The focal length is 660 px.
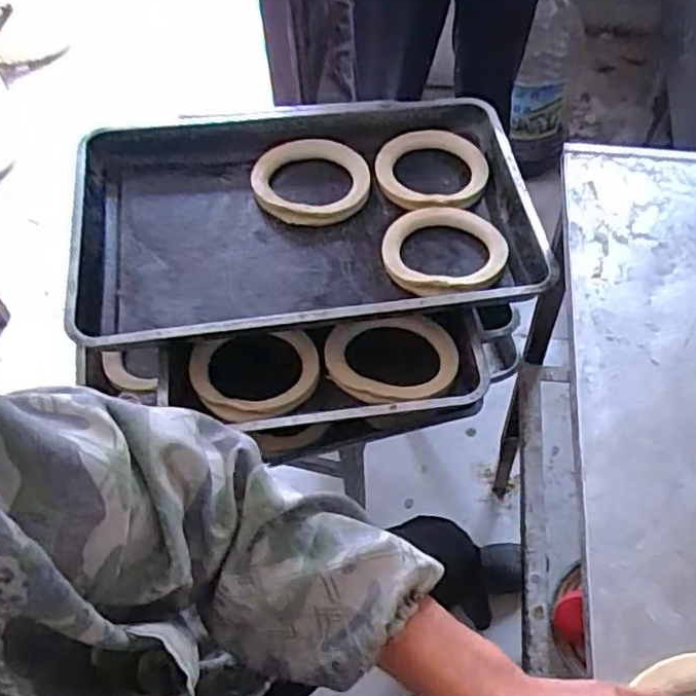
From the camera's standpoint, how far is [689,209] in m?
0.754

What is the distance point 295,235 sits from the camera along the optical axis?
1018mm

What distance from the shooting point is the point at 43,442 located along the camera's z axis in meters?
0.314

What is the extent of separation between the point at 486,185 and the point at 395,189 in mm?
143

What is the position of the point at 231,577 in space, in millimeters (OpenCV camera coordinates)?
(-70, 143, 401)

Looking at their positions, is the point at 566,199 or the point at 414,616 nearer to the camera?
the point at 414,616

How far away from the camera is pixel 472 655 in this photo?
39.3cm

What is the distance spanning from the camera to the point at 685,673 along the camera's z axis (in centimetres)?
40.9

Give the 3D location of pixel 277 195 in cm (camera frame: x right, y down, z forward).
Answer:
(-9.6, -21.6, 104.7)

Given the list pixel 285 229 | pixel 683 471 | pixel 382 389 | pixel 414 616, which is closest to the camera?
pixel 414 616

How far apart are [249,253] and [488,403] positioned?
2.789 feet

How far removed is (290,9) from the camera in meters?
2.300

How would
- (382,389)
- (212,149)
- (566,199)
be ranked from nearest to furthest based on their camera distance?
(566,199) < (382,389) < (212,149)

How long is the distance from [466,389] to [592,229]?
0.778 ft

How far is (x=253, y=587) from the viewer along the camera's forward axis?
1.307 ft

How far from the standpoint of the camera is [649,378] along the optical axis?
59.8 cm

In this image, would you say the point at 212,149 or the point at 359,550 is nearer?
the point at 359,550

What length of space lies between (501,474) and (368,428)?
23.96 inches

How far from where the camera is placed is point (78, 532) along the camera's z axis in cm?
31.5

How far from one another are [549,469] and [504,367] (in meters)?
0.557

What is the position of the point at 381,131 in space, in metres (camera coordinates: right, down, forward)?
(0.065, -0.344, 1.152)

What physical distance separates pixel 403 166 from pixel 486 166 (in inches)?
5.49

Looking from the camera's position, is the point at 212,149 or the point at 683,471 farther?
the point at 212,149
